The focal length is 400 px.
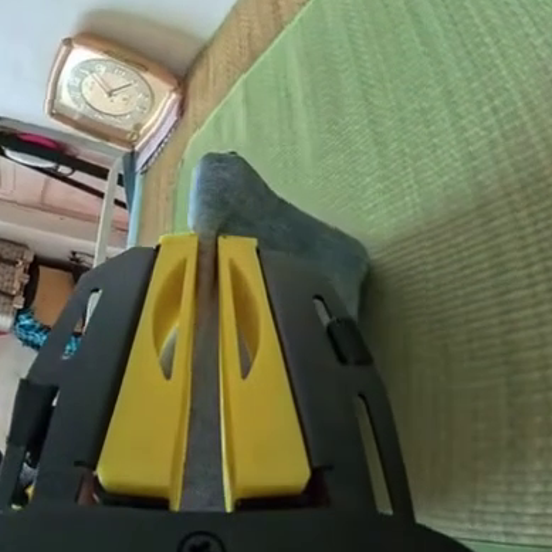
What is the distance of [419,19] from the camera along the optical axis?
1.546 feet

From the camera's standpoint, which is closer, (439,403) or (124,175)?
(439,403)

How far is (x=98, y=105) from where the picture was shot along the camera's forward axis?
4.097 feet

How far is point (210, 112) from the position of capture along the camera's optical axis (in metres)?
1.002

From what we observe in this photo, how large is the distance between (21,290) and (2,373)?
115.4 cm

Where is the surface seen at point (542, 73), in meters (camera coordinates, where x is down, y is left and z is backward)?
(-0.197, -0.283, -0.332)

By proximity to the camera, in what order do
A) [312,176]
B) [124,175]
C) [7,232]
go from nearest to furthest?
1. [312,176]
2. [124,175]
3. [7,232]

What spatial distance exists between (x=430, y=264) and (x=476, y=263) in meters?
0.056

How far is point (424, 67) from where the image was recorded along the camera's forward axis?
0.462m

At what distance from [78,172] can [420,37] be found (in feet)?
5.087

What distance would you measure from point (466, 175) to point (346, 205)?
182mm

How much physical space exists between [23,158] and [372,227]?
5.255 ft

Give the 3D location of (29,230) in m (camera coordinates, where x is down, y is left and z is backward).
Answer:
(-0.295, 1.685, -2.379)

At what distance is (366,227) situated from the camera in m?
0.513

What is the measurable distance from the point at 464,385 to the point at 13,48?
4.915 feet

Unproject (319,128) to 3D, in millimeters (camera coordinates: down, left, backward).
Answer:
(-235, -76, -620)

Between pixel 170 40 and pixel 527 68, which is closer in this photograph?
pixel 527 68

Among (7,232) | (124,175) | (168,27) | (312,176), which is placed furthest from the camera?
(7,232)

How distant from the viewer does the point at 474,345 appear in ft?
1.209

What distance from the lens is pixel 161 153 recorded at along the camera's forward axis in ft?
4.315

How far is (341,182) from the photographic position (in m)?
0.566

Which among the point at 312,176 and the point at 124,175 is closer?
the point at 312,176

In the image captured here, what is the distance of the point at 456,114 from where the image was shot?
420 millimetres
